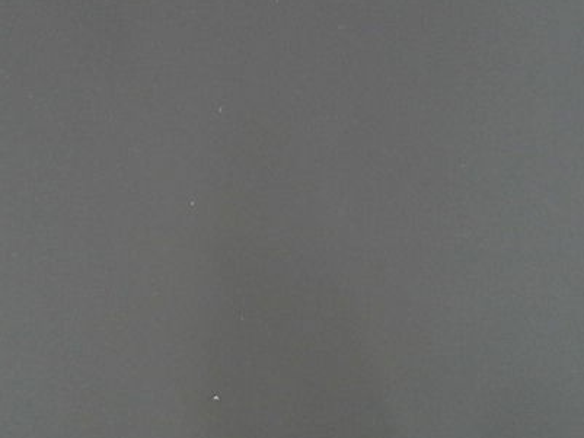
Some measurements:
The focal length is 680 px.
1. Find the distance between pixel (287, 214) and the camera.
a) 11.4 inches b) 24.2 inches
a) 11.4 inches
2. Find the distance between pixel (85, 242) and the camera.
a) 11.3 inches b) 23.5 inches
a) 11.3 inches
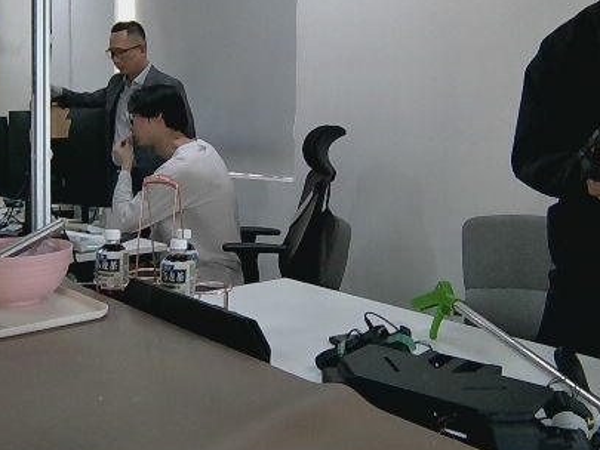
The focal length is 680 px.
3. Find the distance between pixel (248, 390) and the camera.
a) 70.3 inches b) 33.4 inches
b) 33.4 inches
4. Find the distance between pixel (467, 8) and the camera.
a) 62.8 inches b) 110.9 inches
b) 110.9 inches
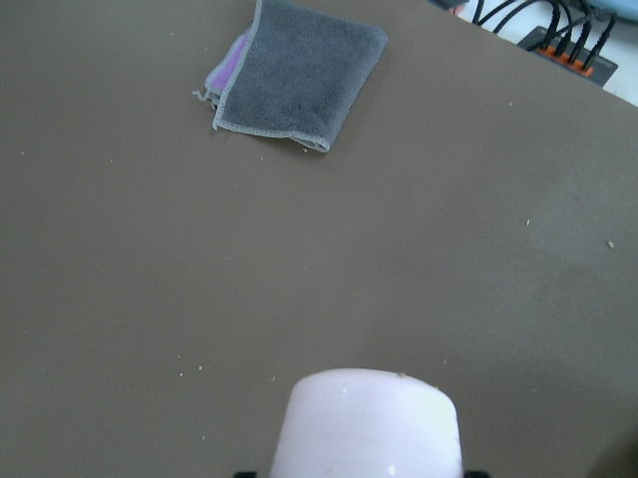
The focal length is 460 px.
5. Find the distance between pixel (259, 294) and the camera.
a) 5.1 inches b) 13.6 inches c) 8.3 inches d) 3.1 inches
b) 13.6 inches
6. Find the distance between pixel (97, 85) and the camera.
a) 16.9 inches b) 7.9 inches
a) 16.9 inches
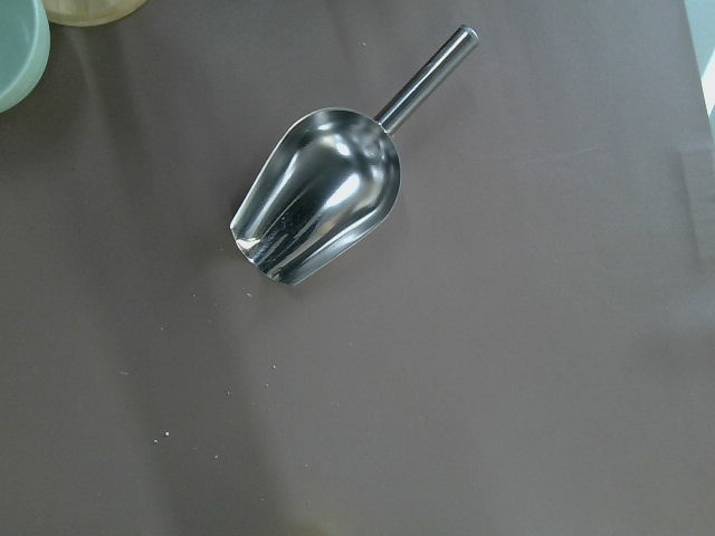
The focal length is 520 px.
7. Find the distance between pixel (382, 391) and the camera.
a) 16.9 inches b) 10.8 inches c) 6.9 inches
a) 16.9 inches
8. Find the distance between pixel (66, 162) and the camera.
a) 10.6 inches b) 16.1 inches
b) 16.1 inches
